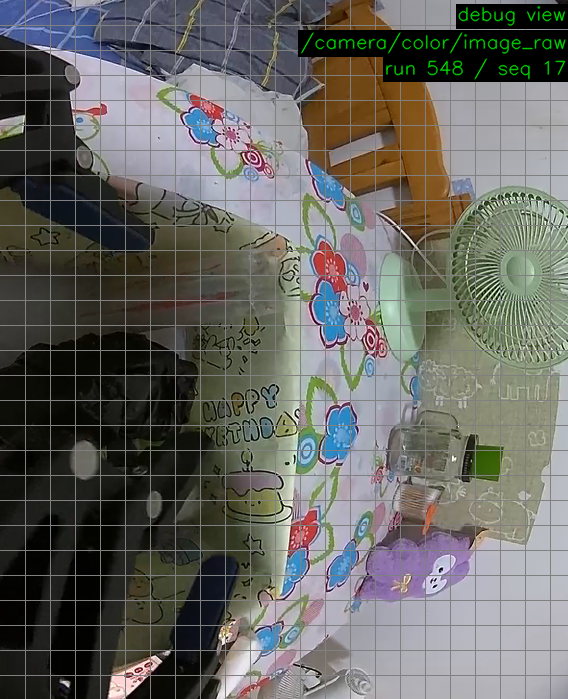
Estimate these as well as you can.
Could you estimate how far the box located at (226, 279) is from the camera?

Approx. 14.1 cm.

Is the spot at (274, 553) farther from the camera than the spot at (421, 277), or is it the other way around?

The spot at (421, 277).

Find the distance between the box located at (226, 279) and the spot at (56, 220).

Approx. 8.2 cm.

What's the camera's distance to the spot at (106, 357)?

Approx. 12.0 cm.

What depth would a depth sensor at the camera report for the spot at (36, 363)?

Approx. 10.4 cm.

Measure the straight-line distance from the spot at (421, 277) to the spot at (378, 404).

Approx. 29.2 cm.

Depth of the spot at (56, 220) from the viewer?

Approx. 6.7 cm.

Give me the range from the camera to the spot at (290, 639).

Approx. 31.6 cm.

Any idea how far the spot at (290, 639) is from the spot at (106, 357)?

Approx. 45.2 cm.

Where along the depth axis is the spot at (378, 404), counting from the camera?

Approx. 44.9 cm.

